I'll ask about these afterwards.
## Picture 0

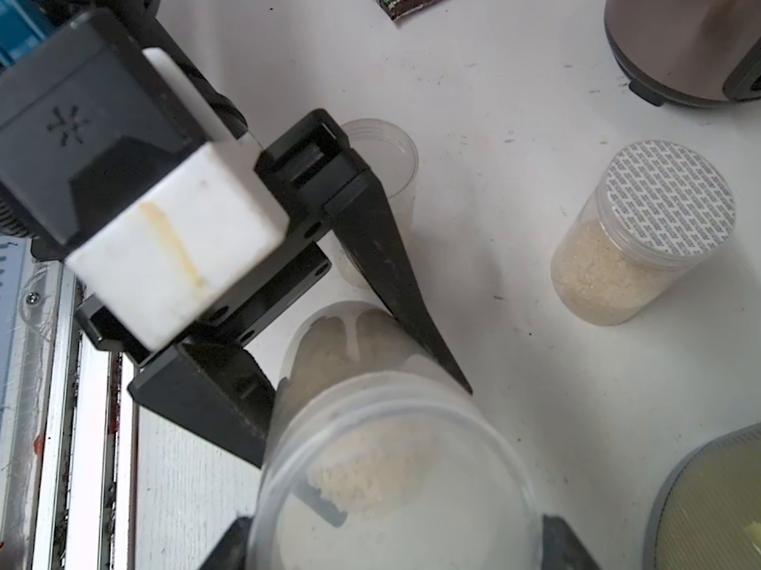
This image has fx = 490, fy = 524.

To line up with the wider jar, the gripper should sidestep right.
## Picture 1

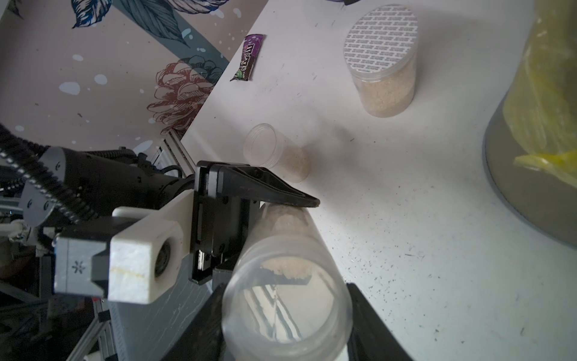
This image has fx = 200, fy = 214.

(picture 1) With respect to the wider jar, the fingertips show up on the left side of the frame.
